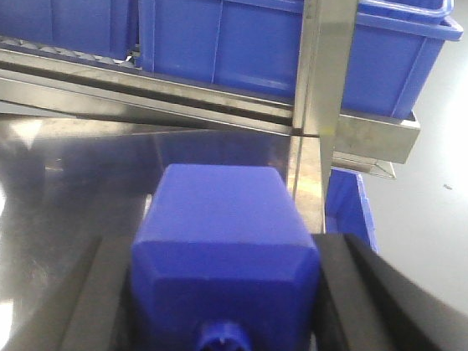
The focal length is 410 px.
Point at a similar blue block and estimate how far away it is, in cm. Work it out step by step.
Position in the image: (225, 258)
Edge pixels: (132, 265), (319, 265)
Size in the image = 319 - 132 = 187 px
Physical size: about 4.0 cm
Distance from the camera = focal length * physical size / size in the image = 410 * 4.0 / 187 = 8.8 cm
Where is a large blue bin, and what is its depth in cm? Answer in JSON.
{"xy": [67, 5], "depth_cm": 68.7}
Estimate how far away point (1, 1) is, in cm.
69.7
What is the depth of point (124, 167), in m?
0.545
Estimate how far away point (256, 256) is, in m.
0.084
